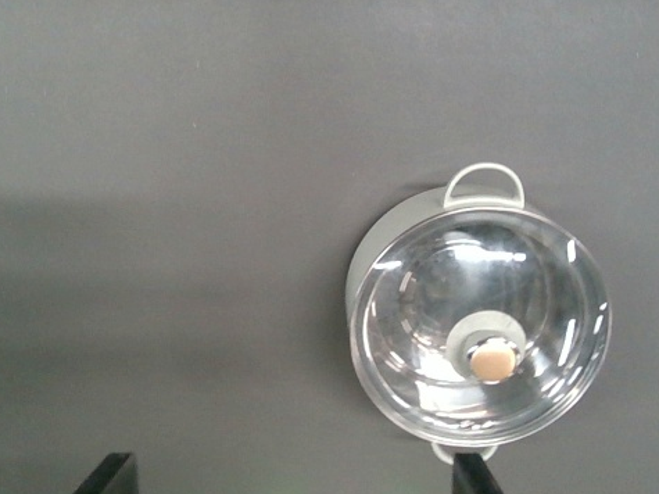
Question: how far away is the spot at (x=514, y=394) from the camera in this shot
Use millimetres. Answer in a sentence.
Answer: The distance from the camera to the spot at (x=514, y=394) is 526 mm.

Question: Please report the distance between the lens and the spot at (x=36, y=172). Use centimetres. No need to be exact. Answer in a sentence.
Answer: Relative to the camera, the spot at (x=36, y=172) sits at a depth of 60 cm.

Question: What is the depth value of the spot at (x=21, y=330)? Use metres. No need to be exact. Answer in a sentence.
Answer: Looking through the camera, the spot at (x=21, y=330) is about 0.65 m away.

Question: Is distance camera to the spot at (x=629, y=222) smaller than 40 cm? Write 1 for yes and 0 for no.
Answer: 0

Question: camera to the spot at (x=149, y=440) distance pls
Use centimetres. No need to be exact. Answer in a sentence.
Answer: The spot at (x=149, y=440) lies at roughly 68 cm from the camera.

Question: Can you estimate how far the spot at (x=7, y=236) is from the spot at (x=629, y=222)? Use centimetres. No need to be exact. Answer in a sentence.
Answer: In the real scene, the spot at (x=629, y=222) and the spot at (x=7, y=236) are separated by 71 cm, point to point.

